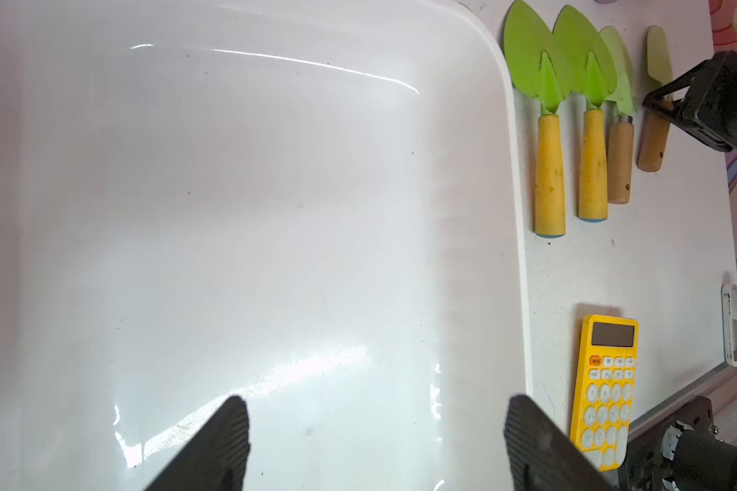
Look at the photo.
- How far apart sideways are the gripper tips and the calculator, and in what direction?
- Roughly 0.220 meters right.
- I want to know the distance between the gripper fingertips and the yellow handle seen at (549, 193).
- Looks like 0.283 meters.
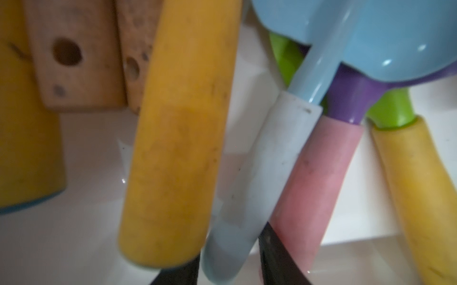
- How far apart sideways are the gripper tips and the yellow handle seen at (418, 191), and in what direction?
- Roughly 0.081 meters right.
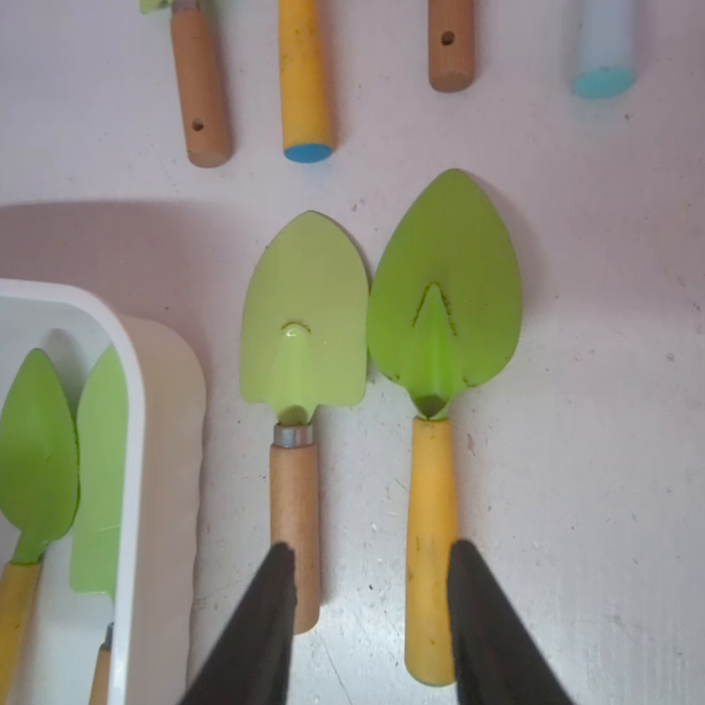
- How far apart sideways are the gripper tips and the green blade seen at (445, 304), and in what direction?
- Roughly 0.032 meters right.
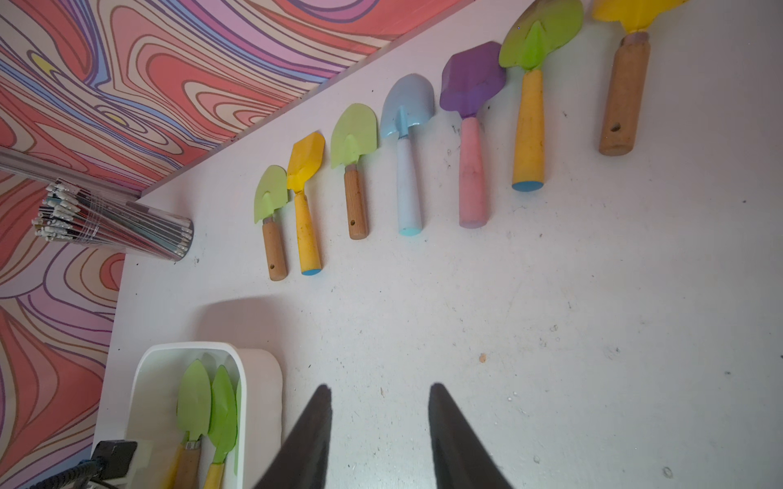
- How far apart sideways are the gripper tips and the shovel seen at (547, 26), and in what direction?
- Roughly 0.159 meters right.
